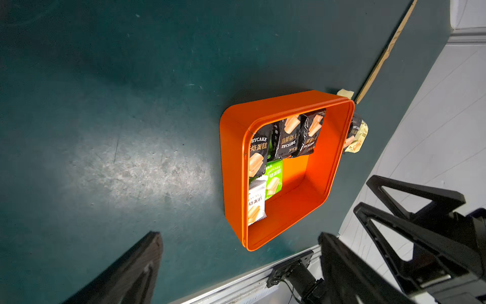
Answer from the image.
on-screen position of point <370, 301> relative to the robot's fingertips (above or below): below
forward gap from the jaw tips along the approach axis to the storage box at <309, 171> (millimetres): 210
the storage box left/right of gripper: right
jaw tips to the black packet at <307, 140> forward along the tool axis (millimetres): 164
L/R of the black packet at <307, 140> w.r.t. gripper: right
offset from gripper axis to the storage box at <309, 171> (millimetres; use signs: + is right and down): 131, 96
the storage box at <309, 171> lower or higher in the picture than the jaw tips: higher
